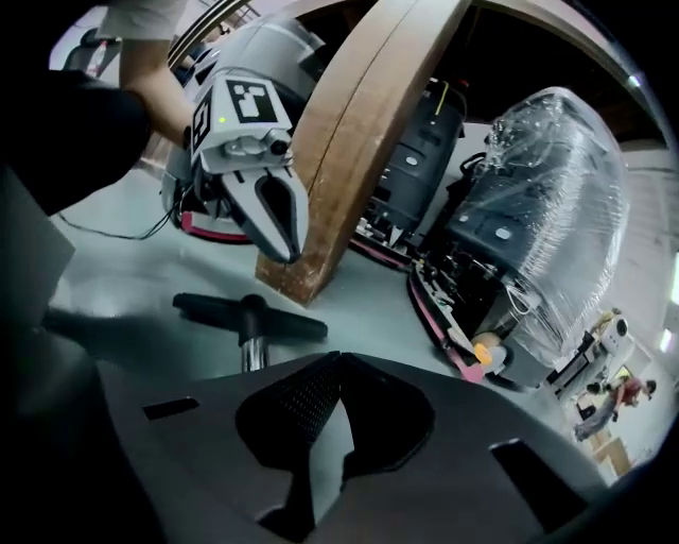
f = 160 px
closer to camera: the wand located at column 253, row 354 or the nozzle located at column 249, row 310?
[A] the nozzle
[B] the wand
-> B
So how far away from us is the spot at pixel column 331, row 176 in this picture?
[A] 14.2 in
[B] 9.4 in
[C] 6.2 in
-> B
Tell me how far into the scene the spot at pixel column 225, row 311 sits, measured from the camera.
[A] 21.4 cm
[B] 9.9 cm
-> A
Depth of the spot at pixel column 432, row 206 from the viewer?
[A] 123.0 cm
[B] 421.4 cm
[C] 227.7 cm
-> A
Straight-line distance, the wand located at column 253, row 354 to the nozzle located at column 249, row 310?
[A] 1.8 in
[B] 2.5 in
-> B
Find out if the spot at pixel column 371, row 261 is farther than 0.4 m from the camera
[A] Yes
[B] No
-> A
